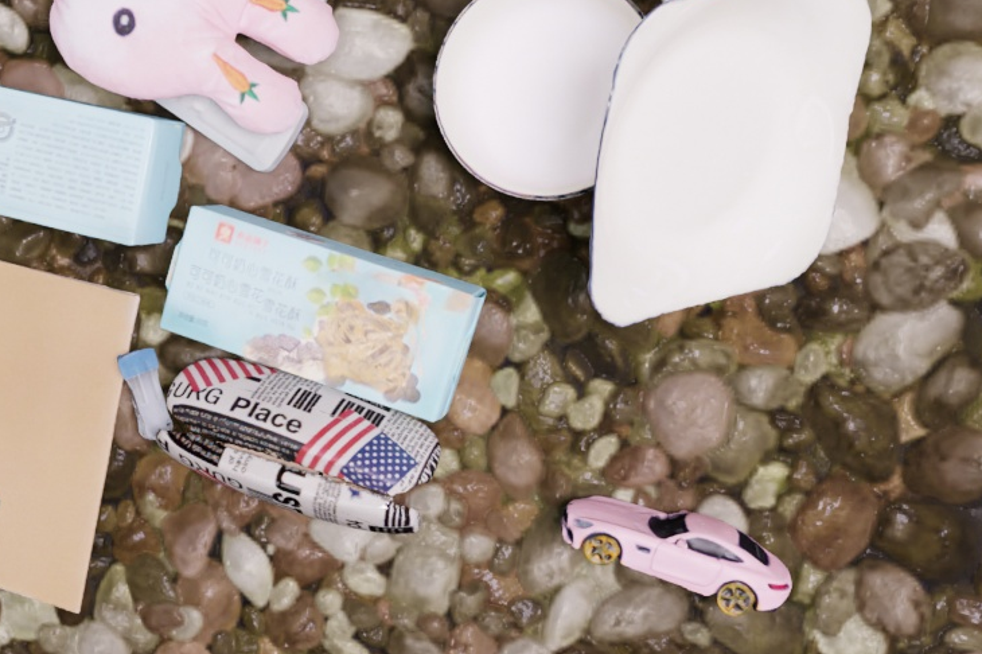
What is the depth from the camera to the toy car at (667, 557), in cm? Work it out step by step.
Opposite edges: (566, 505), (790, 594)
True span parallel to the image plane ≈ 12.9 cm
Span in the image = √((790 - 566)² + (594 - 505)²) = 241 px
Focal length ≈ 1230 px
Distance = focal length × true span / span in the image = 1230 × 12.9 / 241 = 65.8 cm
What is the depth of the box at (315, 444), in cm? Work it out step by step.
Opposite edges: (166, 390), (426, 481)
True span parallel to the image plane ≈ 15.9 cm
Span in the image = √((426 - 166)² + (481 - 390)²) = 275 px
Distance = focal length × true span / span in the image = 1230 × 15.9 / 275 = 71.1 cm
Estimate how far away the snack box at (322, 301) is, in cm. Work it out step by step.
Opposite edges: (170, 262), (466, 358)
True span parallel to the image plane ≈ 17.7 cm
Span in the image = √((466 - 170)² + (358 - 262)²) = 311 px
Distance = focal length × true span / span in the image = 1230 × 17.7 / 311 = 70.0 cm
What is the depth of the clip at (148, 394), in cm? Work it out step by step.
Opposite edges: (132, 351), (159, 438)
True span parallel to the image plane ≈ 5.6 cm
Span in the image = √((159 - 132)² + (438 - 351)²) = 91 px
Distance = focal length × true span / span in the image = 1230 × 5.6 / 91 = 75.7 cm
